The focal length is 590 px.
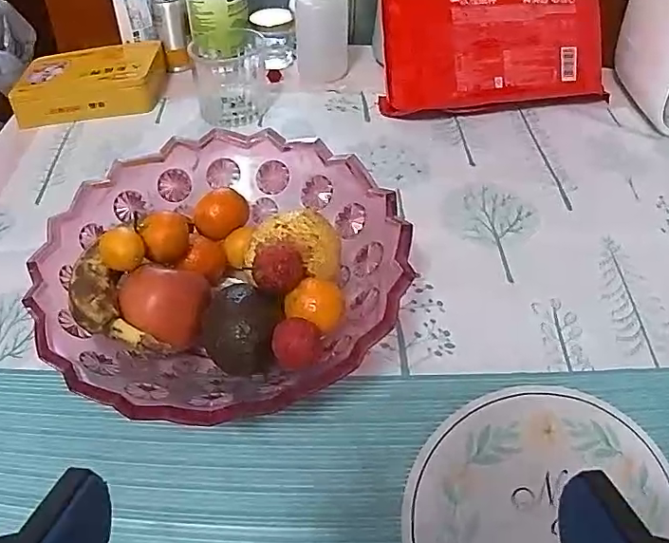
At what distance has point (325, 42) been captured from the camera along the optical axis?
2.143ft

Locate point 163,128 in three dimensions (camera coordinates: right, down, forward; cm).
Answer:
(-19.0, -16.2, 62.3)

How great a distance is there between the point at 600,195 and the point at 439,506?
0.373m

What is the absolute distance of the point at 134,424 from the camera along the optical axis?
383mm

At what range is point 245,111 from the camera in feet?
2.012

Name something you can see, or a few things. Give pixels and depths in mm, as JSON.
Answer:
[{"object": "tree-print tablecloth", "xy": [616, 261], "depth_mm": 494}]

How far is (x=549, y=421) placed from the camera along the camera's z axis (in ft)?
1.272

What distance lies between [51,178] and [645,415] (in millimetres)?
605

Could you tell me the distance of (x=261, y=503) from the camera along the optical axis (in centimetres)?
34.7

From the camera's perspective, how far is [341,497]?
13.81 inches

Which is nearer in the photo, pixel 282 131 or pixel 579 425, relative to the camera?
pixel 579 425

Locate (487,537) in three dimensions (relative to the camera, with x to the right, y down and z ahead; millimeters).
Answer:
(97, 166, 332)

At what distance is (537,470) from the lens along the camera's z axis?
0.362 meters

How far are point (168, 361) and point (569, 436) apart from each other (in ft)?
0.959

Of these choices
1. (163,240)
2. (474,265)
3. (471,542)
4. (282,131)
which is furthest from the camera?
(282,131)

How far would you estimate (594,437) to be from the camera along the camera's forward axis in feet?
1.241

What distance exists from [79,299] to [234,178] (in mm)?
182

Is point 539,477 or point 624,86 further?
point 624,86
